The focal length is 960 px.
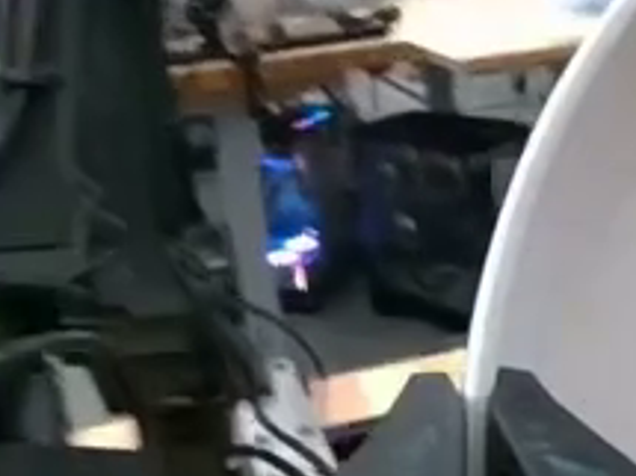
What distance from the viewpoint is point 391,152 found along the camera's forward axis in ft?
8.770

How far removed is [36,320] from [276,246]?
7.728ft

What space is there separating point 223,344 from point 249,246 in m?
1.774

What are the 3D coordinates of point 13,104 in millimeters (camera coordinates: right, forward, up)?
(-140, 454, 61)

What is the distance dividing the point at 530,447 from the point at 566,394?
0.043 m

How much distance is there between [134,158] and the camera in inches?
21.05

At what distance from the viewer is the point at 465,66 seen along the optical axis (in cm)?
192.6

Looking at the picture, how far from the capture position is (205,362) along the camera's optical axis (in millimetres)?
556

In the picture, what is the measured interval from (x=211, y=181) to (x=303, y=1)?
18.91 inches

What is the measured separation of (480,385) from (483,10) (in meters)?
2.402

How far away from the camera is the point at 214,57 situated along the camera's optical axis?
2.195m

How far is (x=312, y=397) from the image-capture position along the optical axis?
761mm

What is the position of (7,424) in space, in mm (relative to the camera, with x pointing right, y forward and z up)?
(-115, 361, -69)

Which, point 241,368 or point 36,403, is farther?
point 241,368

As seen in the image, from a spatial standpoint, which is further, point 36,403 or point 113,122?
point 113,122

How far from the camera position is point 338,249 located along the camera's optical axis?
2.846m

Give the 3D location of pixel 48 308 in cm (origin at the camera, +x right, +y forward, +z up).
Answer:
(-11.1, 40.4, -3.0)

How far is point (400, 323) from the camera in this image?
2611mm

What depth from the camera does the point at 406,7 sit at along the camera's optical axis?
8.536 feet

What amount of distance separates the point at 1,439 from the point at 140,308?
18.6 centimetres
